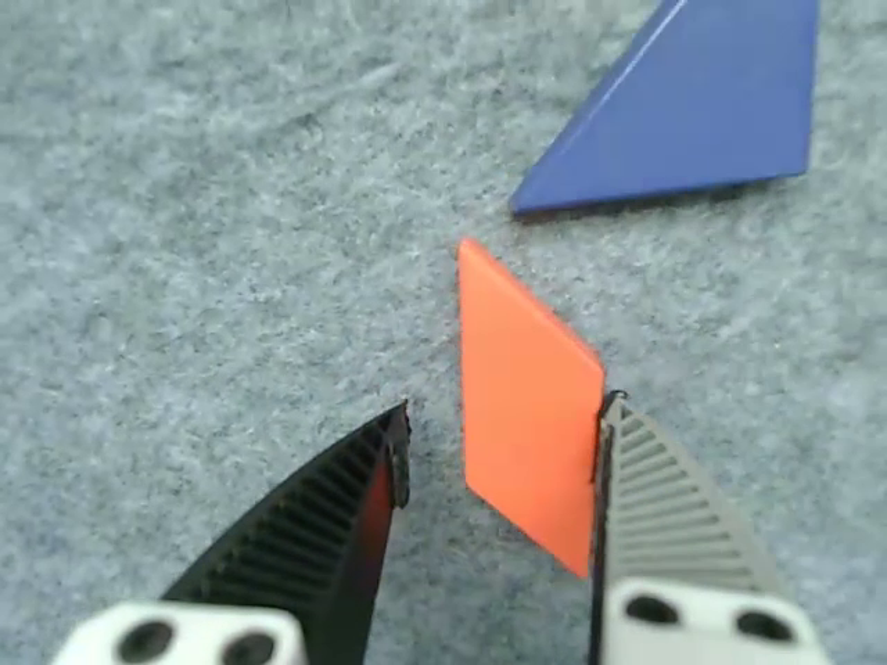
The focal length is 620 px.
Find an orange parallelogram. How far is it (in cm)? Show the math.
Pixel: (531, 377)
Edges: (464, 409), (599, 405)
Span in pixels = √((599 - 464)² + (409 - 405)²) = 135 px
Actual span ≈ 2.5 cm
Depth = focal length × actual span / span in pixels = 620 × 2.5 / 135 = 11.5 cm
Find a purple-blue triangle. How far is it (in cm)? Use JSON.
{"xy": [703, 107], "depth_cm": 9.5}
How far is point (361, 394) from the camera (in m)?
0.125
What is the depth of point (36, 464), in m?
0.135
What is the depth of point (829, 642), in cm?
14.6
